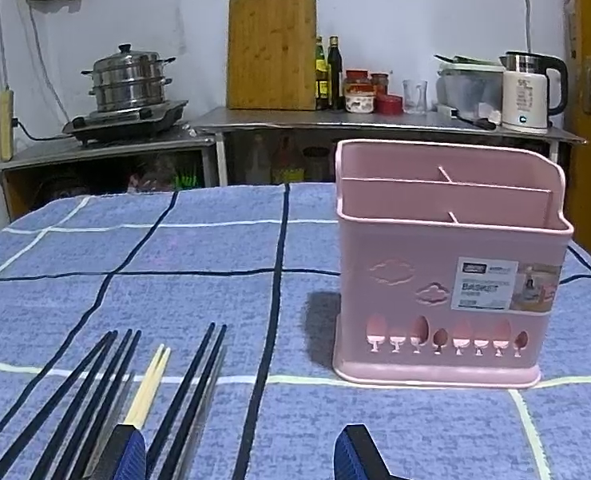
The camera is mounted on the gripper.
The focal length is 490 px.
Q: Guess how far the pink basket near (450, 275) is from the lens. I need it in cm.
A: 28.1
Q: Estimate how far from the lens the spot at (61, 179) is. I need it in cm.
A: 154.4
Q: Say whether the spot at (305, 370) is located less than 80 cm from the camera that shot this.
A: yes
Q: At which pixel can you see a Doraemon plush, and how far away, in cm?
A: not in the image
